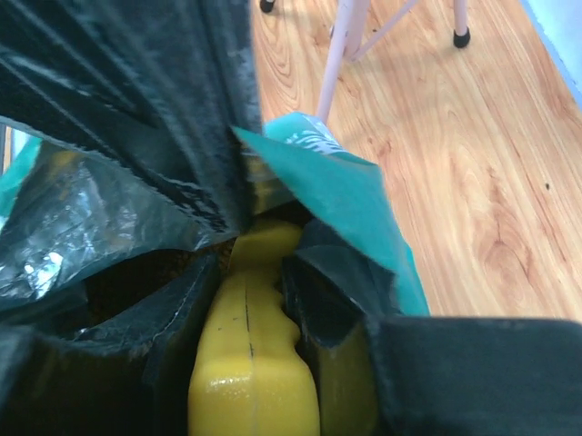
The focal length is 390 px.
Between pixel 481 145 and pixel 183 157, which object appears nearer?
pixel 183 157

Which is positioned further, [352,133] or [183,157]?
[352,133]

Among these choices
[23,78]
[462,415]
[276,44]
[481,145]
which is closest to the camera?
[462,415]

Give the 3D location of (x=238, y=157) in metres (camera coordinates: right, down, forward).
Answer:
(-0.010, -0.011, 0.070)

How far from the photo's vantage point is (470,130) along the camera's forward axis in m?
0.477

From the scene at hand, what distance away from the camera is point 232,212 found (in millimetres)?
76

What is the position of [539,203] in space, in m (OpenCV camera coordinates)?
(0.273, -0.016, 0.445)

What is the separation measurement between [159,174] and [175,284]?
4.5 cm

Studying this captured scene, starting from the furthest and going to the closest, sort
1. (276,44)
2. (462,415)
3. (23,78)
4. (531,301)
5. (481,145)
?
(276,44) > (481,145) > (531,301) > (23,78) > (462,415)

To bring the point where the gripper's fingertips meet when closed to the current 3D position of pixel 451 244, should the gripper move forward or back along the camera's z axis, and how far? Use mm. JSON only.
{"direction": "forward", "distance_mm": 280}

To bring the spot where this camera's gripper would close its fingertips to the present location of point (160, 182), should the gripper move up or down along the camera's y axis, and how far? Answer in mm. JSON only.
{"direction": "up", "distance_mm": 24}

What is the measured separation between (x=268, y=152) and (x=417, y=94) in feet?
1.585

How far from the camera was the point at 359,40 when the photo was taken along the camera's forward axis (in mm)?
450

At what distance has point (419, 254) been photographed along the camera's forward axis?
16.72 inches

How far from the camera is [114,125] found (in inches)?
2.52

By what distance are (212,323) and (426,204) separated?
1.303 ft

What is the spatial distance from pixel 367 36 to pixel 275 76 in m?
0.138

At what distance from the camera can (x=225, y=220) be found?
0.079 metres

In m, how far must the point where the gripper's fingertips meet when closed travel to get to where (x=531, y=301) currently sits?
0.372

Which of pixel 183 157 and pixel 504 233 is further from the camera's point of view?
pixel 504 233

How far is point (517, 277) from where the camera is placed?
417mm

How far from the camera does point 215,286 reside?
116 mm

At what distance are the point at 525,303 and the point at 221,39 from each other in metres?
0.445

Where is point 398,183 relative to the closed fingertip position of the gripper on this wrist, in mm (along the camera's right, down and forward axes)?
(138, -57, 305)

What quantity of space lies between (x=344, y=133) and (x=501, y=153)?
18.2cm

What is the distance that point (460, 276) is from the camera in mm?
417

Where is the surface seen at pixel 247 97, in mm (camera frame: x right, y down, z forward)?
(-7, -20, 64)
